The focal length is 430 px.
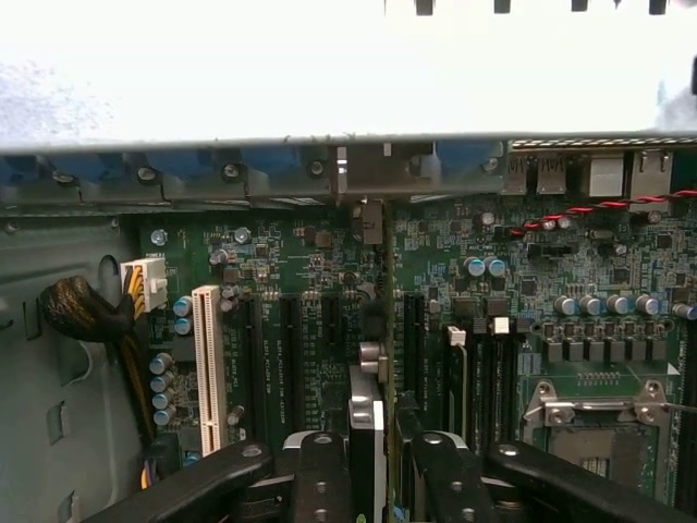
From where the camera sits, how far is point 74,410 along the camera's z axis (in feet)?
0.567

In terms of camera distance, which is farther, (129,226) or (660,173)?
(129,226)

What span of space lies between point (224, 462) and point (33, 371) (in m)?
0.103

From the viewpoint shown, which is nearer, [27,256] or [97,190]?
[97,190]

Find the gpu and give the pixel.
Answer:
(370,381)

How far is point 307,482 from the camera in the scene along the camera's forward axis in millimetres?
87

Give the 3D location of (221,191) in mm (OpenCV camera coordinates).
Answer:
(-30, -18, 103)

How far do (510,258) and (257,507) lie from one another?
165 mm

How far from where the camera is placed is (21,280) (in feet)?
0.479

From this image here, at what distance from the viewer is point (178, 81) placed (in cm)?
6.0

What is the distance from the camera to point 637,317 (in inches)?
8.42

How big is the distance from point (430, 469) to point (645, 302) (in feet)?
0.581

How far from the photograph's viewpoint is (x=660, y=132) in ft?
0.200

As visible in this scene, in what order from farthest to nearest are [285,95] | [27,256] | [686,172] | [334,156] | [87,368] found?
1. [686,172]
2. [87,368]
3. [27,256]
4. [334,156]
5. [285,95]

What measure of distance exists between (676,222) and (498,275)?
94 millimetres

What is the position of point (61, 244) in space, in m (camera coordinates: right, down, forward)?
(-0.112, -0.009, 0.166)

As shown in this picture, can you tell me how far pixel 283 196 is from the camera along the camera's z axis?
109 millimetres

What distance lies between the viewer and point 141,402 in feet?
0.697
